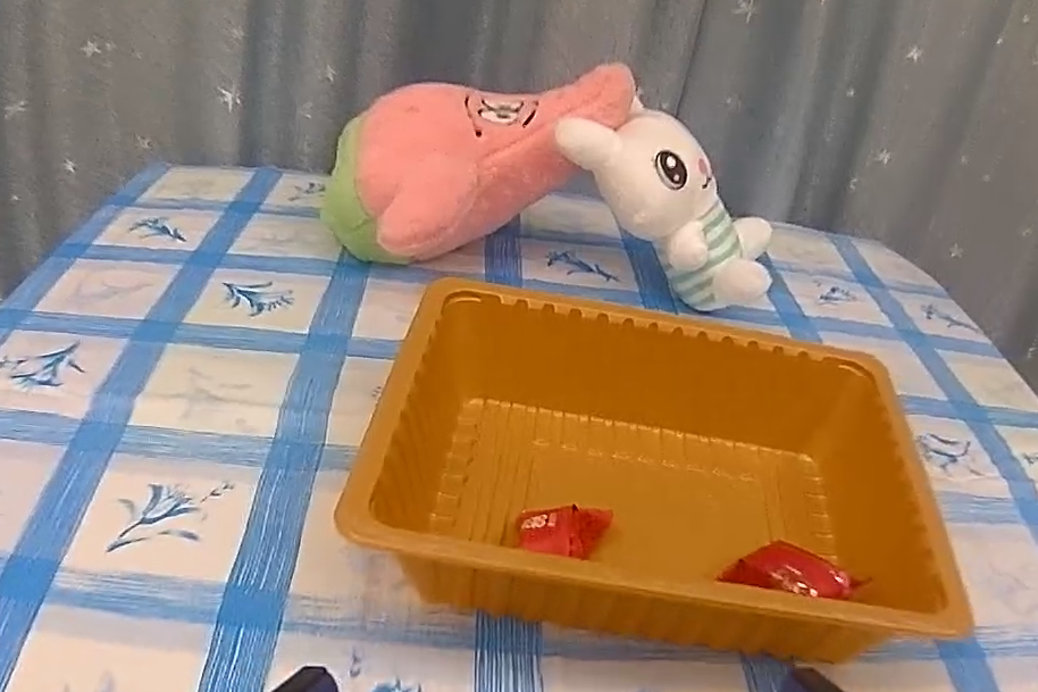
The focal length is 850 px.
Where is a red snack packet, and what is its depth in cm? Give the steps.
Location: (568, 527)
Opposite edges: (516, 523), (602, 535)
Size in the image = √((602 − 516)² + (535 − 523)²) = 87 px
Real size ≈ 4.3 cm
Depth = focal length × real size / size in the image = 850 × 4.3 / 87 = 42.0 cm
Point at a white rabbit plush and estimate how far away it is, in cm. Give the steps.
Location: (650, 168)
Opposite edges: (618, 129), (756, 301)
Size in the image = √((756 − 618)² + (301 − 129)²) = 221 px
Real size ≈ 16.1 cm
Depth = focal length × real size / size in the image = 850 × 16.1 / 221 = 61.9 cm
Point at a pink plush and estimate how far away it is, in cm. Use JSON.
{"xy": [435, 163], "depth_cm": 56.1}
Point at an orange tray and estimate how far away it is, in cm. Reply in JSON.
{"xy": [719, 440], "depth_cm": 50.7}
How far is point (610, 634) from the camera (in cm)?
38.2
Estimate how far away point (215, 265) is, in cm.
59.3
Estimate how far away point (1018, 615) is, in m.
0.434
